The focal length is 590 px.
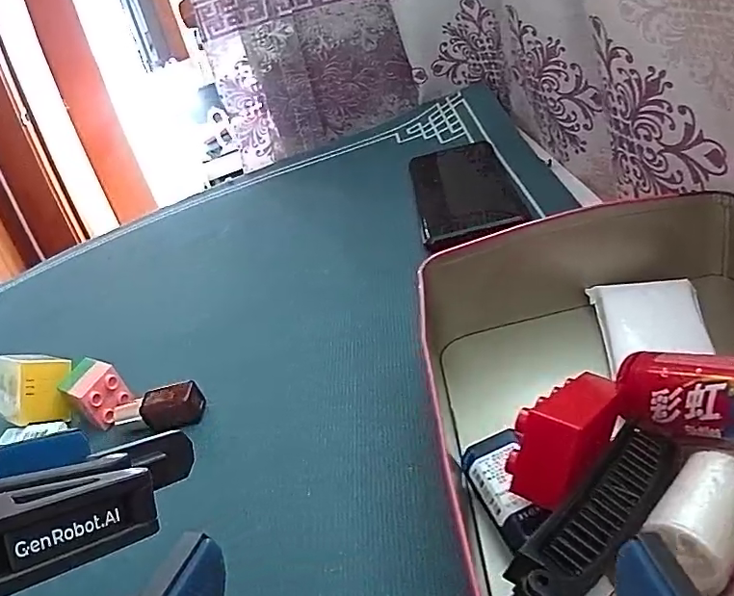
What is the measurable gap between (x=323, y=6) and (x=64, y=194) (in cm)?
113.9

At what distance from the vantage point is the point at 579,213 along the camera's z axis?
0.939 feet

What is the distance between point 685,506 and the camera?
0.526 feet

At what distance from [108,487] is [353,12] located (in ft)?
1.878

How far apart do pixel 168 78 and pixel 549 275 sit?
12.863ft

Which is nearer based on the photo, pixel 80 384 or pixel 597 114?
pixel 80 384

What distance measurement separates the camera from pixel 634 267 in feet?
0.984

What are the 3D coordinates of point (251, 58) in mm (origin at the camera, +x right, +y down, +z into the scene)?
(-130, -268, 614)

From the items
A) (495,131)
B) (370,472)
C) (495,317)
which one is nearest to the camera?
(370,472)

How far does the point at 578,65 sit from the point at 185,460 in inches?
14.48

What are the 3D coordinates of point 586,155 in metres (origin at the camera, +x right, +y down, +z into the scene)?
(0.168, -0.116, 0.433)

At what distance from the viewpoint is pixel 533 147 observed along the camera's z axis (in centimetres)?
53.3

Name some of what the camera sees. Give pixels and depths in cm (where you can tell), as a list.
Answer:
- black phone (464,194): 45.1 cm
- brown bottle (172,402): 32.9 cm
- red tin box (479,545)

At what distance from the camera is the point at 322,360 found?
13.76 inches

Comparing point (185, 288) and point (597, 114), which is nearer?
point (597, 114)

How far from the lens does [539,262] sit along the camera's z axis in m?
0.298

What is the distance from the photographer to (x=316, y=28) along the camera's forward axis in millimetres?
599

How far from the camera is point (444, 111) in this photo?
0.612 meters
